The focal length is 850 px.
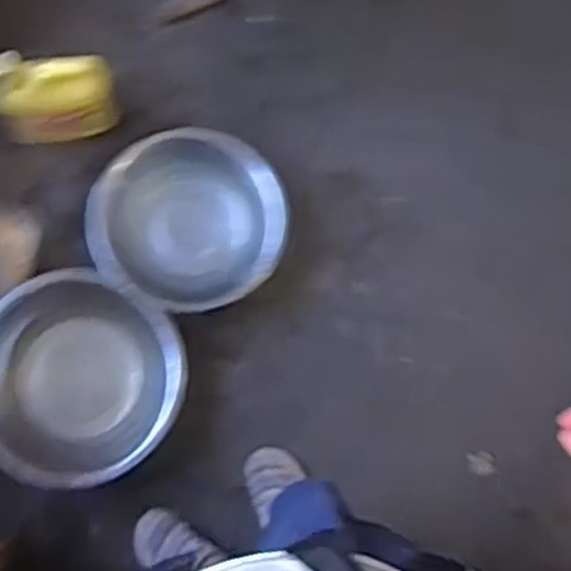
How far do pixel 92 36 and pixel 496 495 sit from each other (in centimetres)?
100.7

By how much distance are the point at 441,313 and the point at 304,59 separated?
47.6 centimetres

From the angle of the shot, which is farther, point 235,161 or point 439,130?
point 439,130

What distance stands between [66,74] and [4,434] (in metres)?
0.536

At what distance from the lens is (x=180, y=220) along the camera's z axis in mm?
1262

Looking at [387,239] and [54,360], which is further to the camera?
[387,239]

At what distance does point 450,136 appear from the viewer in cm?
140.0

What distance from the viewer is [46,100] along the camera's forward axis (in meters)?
1.143

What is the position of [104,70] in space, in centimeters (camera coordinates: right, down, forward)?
(-25.2, -29.9, 116.9)

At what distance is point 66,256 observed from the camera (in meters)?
1.320

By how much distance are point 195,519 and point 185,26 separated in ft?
2.554

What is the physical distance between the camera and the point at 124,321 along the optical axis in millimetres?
1323

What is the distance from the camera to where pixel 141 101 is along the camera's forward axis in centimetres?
139.2

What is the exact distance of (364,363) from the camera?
4.367 ft

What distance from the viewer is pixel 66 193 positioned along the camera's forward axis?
130.8 cm

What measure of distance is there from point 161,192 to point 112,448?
382 mm

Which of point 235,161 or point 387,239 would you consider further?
point 387,239

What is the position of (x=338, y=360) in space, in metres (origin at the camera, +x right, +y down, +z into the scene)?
(0.082, 0.116, 1.316)

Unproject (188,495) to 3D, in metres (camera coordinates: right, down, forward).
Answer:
(-0.143, 0.311, 1.256)

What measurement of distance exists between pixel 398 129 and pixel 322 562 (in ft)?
3.410

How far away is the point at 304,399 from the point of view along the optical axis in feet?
4.272
